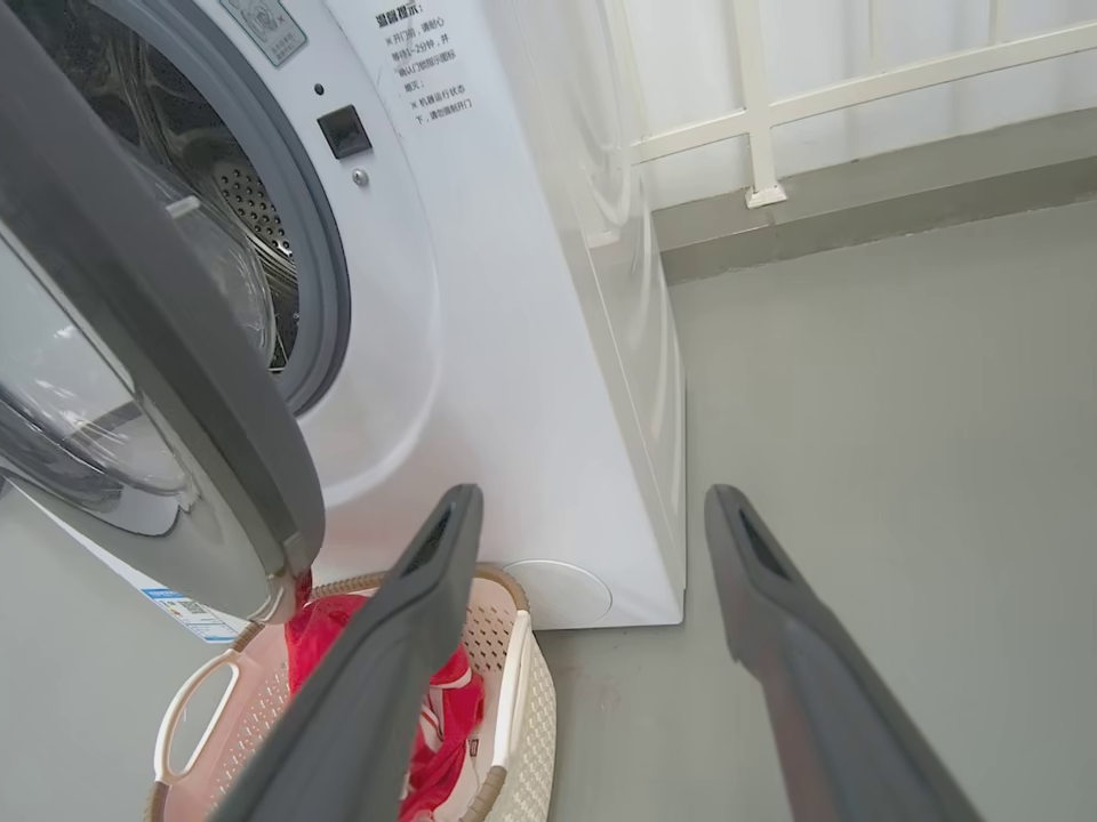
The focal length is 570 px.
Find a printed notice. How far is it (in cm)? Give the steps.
Location: (421, 47)
Edge pixels: (393, 71), (458, 48)
Size in pixels = √((458 − 393)² + (71 − 48)²) = 69 px
True size ≈ 3.3 cm
Distance = focal length × true size / size in pixels = 570 × 3.3 / 69 = 27.3 cm
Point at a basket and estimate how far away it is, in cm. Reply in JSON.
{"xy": [517, 760], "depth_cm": 37.6}
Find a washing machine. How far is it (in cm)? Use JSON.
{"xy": [400, 266], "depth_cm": 35.1}
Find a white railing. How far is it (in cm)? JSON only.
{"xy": [766, 112], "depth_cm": 107.8}
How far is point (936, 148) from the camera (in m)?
1.125
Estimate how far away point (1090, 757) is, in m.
0.375
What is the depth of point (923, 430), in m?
0.655
